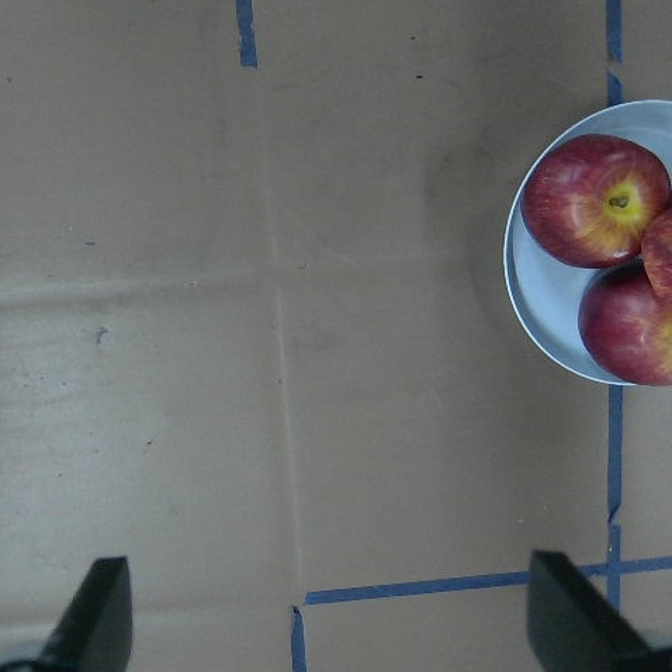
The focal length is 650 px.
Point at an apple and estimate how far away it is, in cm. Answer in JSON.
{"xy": [598, 190], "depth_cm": 36.4}
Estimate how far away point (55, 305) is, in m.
0.434
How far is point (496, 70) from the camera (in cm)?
42.1
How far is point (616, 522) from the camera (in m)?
0.473
